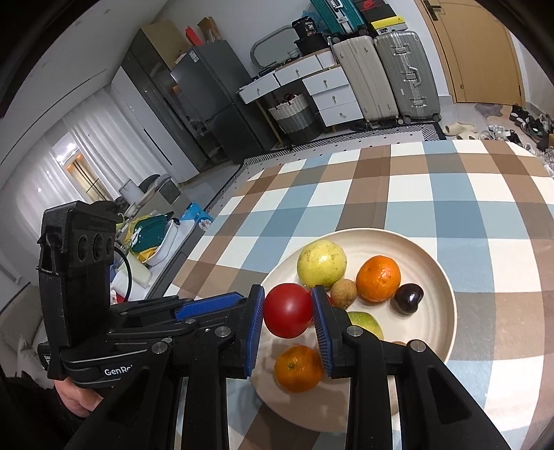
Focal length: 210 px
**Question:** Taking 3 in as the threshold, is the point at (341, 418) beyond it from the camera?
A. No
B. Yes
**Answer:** B. Yes

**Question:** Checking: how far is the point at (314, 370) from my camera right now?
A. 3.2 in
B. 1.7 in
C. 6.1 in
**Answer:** C. 6.1 in

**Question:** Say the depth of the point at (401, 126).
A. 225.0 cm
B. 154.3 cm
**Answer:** B. 154.3 cm

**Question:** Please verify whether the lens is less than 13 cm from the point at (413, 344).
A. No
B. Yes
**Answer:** B. Yes

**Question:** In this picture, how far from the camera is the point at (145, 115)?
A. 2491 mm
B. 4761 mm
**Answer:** A. 2491 mm

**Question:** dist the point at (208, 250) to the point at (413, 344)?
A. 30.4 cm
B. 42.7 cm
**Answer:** B. 42.7 cm

